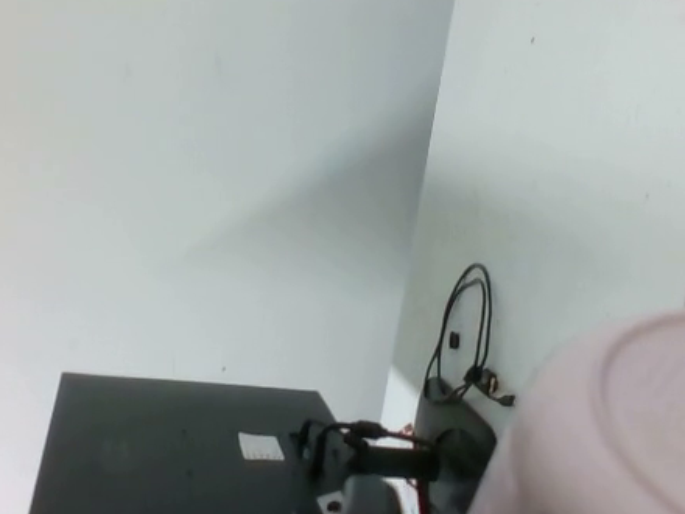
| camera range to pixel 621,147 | 74.3 cm |
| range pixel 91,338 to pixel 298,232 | 30.2 cm |
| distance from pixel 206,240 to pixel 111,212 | 12.5 cm |
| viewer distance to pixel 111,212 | 116.5 cm |
